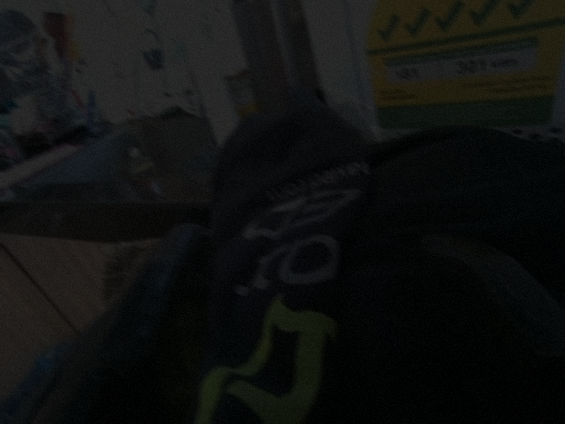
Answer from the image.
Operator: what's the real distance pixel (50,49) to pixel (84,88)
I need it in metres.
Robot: The straight-line distance between pixel (50,49) and pixel (84,88) is 0.123 metres.
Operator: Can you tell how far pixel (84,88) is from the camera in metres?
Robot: The depth of pixel (84,88) is 1.036 metres.
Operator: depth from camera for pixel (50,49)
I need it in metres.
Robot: The camera is separated from pixel (50,49) by 0.990 metres.
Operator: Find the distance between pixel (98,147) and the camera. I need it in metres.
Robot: The depth of pixel (98,147) is 0.932 metres.
